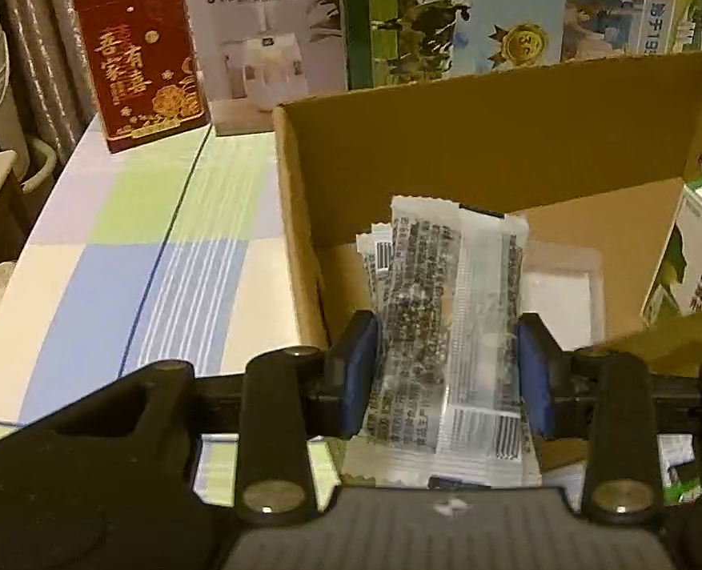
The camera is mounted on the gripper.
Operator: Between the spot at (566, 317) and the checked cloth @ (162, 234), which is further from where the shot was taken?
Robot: The checked cloth @ (162, 234)
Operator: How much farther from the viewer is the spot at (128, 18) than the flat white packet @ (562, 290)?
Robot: 7.7 centimeters
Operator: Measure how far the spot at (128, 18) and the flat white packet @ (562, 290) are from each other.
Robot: 43.6 centimeters
